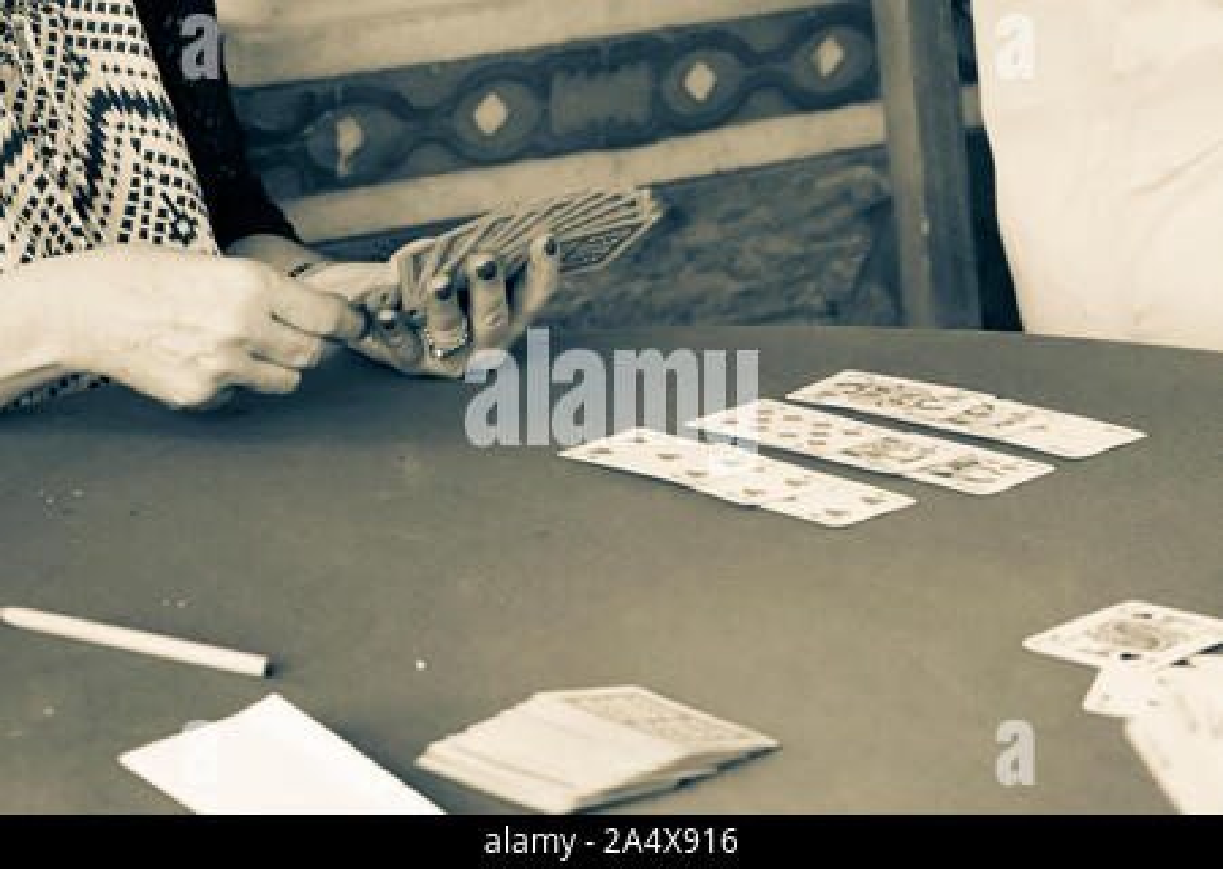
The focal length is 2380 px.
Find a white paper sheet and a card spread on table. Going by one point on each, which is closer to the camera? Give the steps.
White paper sheet: pixel (273, 769), depth ~ 73.4 cm
Card spread on table: pixel (873, 446), depth ~ 93.7 cm
Comparison: 73.4 < 93.7
Closer to the camera: white paper sheet
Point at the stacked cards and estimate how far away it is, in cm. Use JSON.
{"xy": [968, 414], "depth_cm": 96.4}
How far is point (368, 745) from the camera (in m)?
0.747
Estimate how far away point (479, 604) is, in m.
0.829
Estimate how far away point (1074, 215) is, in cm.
129.3
